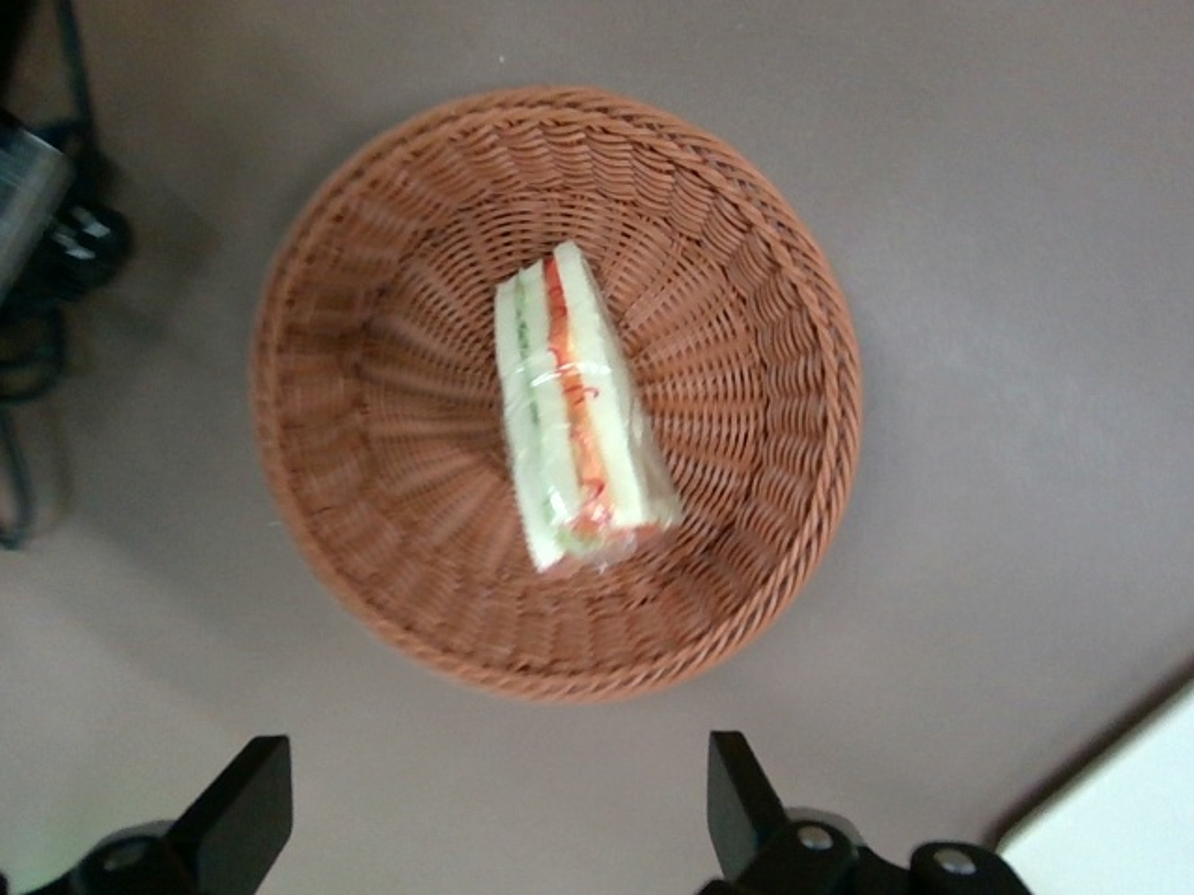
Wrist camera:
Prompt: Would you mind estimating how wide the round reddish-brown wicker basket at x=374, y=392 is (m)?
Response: 0.28 meters.

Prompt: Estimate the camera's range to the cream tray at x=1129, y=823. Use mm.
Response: 402 millimeters.

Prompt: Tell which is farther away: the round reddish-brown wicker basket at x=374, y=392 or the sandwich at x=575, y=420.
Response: The round reddish-brown wicker basket.

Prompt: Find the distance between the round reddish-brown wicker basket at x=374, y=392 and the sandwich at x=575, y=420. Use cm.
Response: 15 centimeters.

